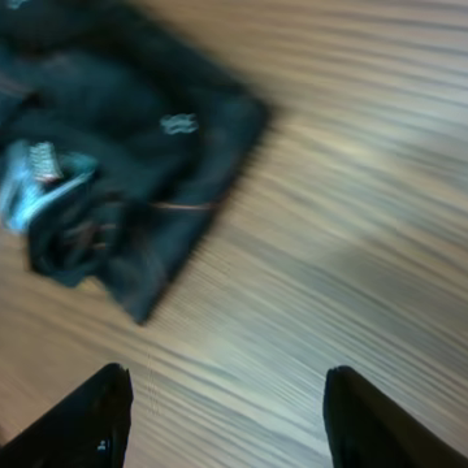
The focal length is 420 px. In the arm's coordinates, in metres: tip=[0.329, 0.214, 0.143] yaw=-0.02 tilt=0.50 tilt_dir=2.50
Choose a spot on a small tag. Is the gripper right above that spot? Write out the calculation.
Small tag: at (46, 170)
Where the gripper would land: (340, 259)
Error right in the picture ~ -0.172 m
Error up in the picture ~ 0.047 m
Picture right, in the arm's axes = (cos(yaw), sin(yaw)) = (cos(-0.02), sin(-0.02)) = (1.000, -0.020)
Picture up, in the arm's axes = (-sin(yaw), cos(yaw)) = (0.020, 1.000)
Move = error right * picture right + error up * picture up = -0.172 * (1.000, -0.020) + 0.047 * (0.020, 1.000) = (-0.171, 0.050) m
Goal = tip + move = (0.329, 0.214) + (-0.171, 0.050) = (0.158, 0.264) m
Distance to move = sqrt((-0.171)**2 + 0.050**2) = 0.178 m
Lined up (within 0.02 m)? 0.178 >= 0.02, so no
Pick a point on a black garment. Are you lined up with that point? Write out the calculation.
Black garment: at (64, 76)
Where the gripper would land: (340, 259)
Error right in the picture ~ -0.159 m
Error up in the picture ~ 0.103 m
Picture right, in the arm's axes = (cos(yaw), sin(yaw)) = (cos(-0.02), sin(-0.02)) = (1.000, -0.020)
Picture up, in the arm's axes = (-sin(yaw), cos(yaw)) = (0.020, 1.000)
Move = error right * picture right + error up * picture up = -0.159 * (1.000, -0.020) + 0.103 * (0.020, 1.000) = (-0.157, 0.106) m
Goal = tip + move = (0.329, 0.214) + (-0.157, 0.106) = (0.172, 0.320) m
Distance to move = sqrt((-0.157)**2 + 0.106**2) = 0.189 m
Lined up (within 0.02 m)? 0.189 >= 0.02, so no
